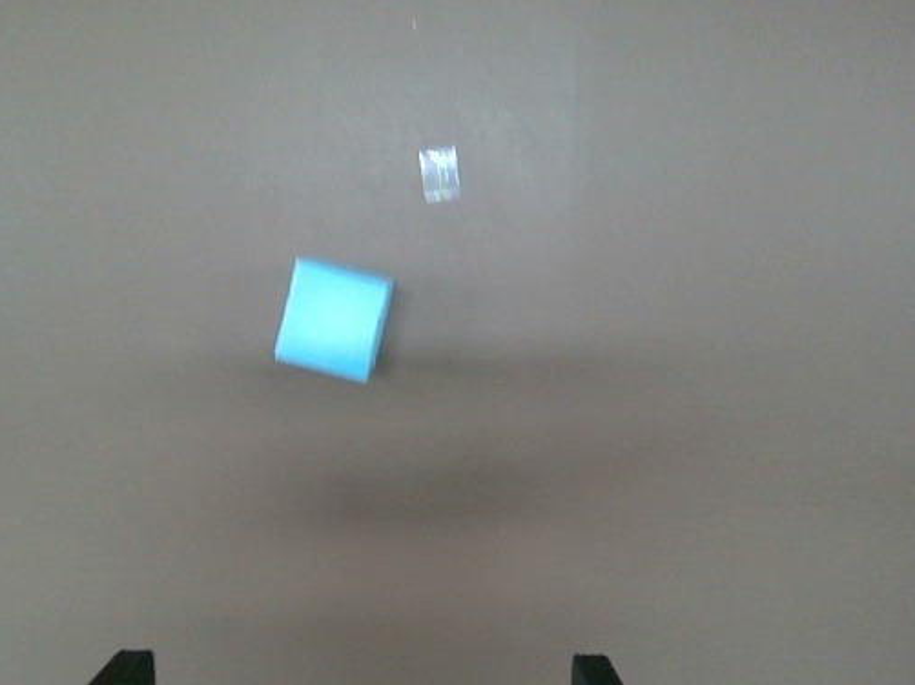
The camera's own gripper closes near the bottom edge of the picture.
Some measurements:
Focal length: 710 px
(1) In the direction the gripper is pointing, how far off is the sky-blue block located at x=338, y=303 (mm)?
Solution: approximately 287 millimetres
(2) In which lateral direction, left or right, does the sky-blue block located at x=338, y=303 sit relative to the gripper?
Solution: left
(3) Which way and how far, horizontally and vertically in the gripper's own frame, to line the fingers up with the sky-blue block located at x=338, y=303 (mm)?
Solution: 35 millimetres to the left; 99 millimetres up
